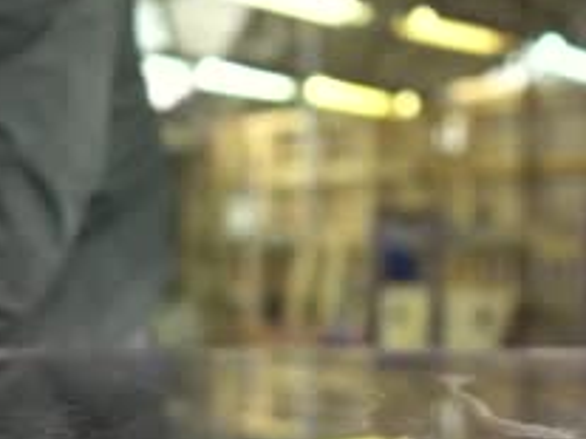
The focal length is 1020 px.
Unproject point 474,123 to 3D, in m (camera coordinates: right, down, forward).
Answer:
(1.14, -0.60, 6.40)

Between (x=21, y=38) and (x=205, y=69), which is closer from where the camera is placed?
(x=21, y=38)

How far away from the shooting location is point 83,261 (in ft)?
3.64

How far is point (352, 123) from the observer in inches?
279

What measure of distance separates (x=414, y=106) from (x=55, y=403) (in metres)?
6.58

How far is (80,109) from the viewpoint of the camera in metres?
0.91

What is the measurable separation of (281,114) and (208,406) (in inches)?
279

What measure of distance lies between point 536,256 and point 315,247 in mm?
1725

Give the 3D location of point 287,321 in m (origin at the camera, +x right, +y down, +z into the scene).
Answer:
(-0.04, 0.72, 7.16)

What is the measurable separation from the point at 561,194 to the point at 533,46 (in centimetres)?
133

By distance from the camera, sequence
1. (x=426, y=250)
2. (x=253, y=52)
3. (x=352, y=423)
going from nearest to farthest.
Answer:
(x=352, y=423) < (x=426, y=250) < (x=253, y=52)

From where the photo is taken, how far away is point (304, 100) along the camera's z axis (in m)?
7.19

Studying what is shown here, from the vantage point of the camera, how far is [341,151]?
7.16m

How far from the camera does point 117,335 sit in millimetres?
1161

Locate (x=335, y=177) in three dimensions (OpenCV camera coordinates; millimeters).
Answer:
(297, -289, 7074)

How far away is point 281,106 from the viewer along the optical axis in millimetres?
8109

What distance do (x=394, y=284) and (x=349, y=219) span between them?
1.56 metres

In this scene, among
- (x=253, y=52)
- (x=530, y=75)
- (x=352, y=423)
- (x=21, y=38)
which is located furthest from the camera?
(x=253, y=52)

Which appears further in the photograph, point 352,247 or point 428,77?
point 428,77

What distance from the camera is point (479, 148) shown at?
6360 mm

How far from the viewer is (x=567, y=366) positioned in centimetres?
89

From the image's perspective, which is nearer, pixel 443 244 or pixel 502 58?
pixel 443 244

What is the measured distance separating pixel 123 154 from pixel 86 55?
228mm
